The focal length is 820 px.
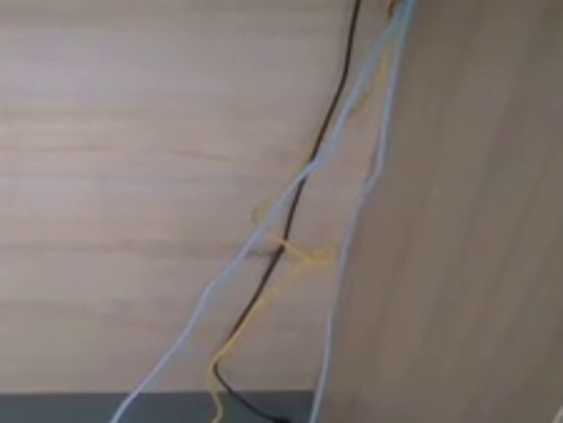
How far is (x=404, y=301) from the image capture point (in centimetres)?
84.2

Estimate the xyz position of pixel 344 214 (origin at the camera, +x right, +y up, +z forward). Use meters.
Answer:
(0.073, -0.006, 1.018)

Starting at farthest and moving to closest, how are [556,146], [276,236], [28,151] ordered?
[276,236] > [28,151] > [556,146]

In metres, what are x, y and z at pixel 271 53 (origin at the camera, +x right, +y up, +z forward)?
(-0.012, 0.156, 0.876)

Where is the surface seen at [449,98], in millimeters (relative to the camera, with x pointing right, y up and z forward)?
(140, 92, 743)

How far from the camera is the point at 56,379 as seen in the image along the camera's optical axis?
3.908ft

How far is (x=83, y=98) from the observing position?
89.2cm

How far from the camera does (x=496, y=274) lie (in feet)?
2.088

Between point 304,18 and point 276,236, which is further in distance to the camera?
point 276,236

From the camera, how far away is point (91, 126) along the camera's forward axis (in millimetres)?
913

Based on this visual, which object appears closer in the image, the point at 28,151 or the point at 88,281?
the point at 28,151

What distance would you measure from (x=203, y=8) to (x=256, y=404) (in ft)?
2.031

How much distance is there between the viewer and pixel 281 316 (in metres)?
1.133

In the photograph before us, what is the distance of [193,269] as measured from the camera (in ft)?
3.494

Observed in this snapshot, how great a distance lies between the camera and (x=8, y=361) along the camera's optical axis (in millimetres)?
1157

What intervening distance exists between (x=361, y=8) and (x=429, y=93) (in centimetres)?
12.0

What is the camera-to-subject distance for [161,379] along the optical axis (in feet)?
3.952

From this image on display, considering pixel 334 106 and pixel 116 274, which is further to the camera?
pixel 116 274

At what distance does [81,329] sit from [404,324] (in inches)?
19.16

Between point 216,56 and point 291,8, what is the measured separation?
0.089 m

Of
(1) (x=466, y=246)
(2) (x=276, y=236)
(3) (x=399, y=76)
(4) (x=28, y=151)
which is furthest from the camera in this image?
(2) (x=276, y=236)

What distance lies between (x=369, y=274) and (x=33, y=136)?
1.320 ft

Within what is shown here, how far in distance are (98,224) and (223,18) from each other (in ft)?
0.994
